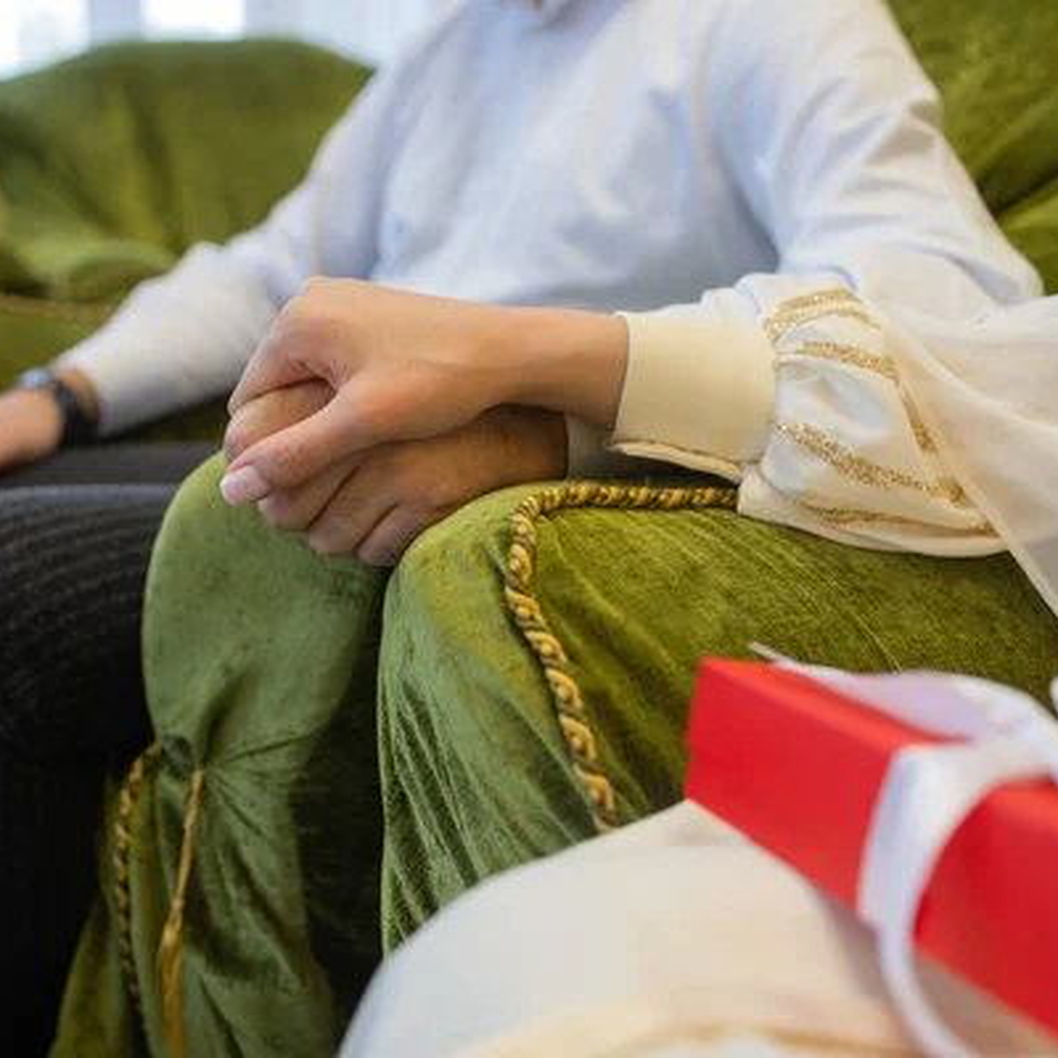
Question: Tell me the distance from the camera to the white shirt cuff at [696, 395].
Options: 26.8 inches | 39.4 inches | 18.2 inches | 58.1 inches
Answer: 39.4 inches

Question: How far off is the white sleeve with gold embroidery at [800, 424] from whoever took this picture?
Options: 38.6 inches | 62.7 inches
Answer: 38.6 inches

